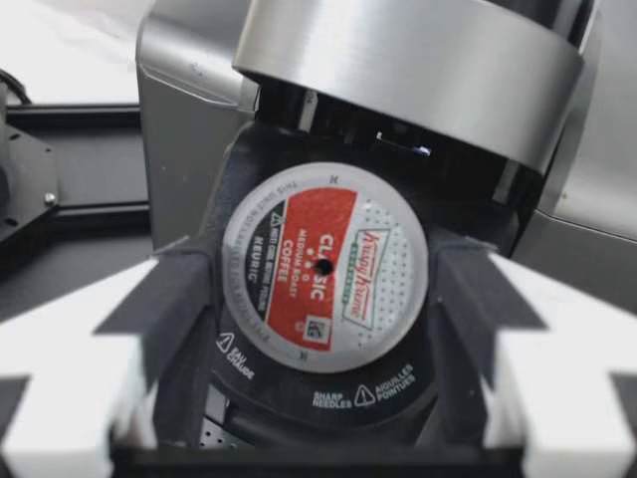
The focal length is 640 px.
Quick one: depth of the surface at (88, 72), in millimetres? 758 millimetres.
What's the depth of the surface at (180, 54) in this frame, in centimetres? About 25.4 centimetres.
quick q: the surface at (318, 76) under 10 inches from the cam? Yes
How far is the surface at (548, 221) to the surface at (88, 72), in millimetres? Looks like 663 millimetres.
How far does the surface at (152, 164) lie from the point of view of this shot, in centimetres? About 29.8 centimetres.
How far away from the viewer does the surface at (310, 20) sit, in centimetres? Estimated at 15.8 centimetres.
